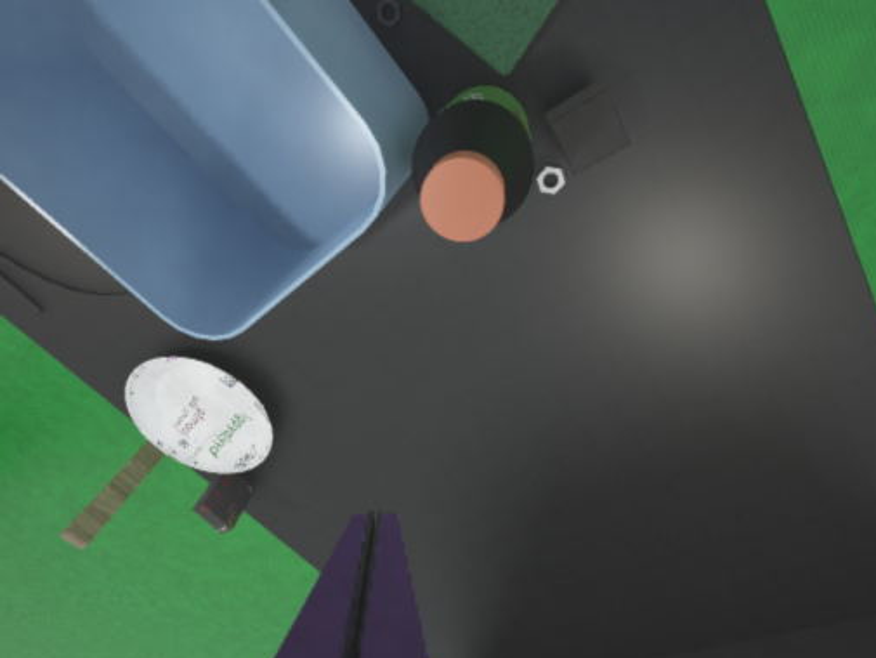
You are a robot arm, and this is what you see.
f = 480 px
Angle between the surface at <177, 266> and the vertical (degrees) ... 0
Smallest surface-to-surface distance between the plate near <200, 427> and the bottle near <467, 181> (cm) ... 26.8
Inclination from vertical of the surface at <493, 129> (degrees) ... 24
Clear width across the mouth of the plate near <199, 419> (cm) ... 14.0
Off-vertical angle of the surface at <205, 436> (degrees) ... 89
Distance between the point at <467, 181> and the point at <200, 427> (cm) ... 43.2
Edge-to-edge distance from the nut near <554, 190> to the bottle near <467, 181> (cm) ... 1.7
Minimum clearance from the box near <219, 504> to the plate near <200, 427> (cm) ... 0.9
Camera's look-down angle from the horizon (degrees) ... 59
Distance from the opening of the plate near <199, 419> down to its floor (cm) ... 1.4
